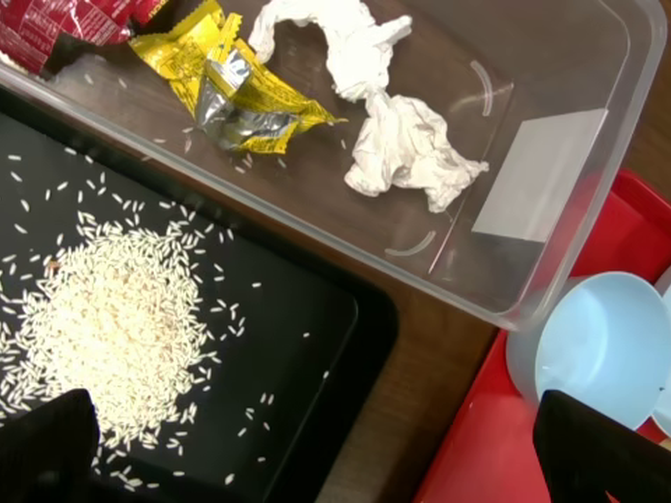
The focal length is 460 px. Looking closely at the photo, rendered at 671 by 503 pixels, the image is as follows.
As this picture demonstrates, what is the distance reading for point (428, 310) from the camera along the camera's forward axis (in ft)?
1.05

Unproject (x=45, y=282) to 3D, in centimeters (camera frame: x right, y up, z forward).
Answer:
(-15.7, -1.7, 23.9)

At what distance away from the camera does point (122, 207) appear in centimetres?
24.8

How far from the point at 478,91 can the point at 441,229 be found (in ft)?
0.33

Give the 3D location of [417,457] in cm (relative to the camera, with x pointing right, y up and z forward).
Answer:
(5.8, -14.8, 32.5)

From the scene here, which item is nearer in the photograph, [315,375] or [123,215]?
[123,215]

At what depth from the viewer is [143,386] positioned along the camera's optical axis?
10.21 inches

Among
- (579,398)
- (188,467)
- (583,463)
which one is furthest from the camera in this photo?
(579,398)

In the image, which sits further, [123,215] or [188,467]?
[188,467]

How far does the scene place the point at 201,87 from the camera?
230mm

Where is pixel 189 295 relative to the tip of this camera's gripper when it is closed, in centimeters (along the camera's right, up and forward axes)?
(-8.1, 0.8, 16.8)

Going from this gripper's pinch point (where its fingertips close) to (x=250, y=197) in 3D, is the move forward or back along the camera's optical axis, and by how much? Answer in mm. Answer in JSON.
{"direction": "forward", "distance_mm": 90}

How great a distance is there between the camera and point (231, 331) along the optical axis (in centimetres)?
27.3

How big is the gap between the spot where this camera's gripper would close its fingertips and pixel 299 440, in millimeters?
215

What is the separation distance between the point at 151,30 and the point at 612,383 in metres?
0.40

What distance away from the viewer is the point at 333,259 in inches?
11.51

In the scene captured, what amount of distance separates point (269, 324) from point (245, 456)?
0.280 ft

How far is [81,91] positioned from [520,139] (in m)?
0.26

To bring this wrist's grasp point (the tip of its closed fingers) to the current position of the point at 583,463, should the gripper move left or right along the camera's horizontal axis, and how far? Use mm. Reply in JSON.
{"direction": "right", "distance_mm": 48}

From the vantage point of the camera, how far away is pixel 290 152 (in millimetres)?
276

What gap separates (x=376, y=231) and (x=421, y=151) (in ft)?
0.19

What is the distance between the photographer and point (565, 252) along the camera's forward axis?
0.23 m

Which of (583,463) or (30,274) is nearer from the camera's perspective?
(583,463)

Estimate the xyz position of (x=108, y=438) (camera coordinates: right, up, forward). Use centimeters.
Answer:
(-13.2, -10.8, 25.6)

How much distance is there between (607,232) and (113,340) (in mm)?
361

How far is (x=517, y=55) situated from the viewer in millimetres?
301

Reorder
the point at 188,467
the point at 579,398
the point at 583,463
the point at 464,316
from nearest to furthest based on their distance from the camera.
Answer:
the point at 583,463
the point at 188,467
the point at 464,316
the point at 579,398
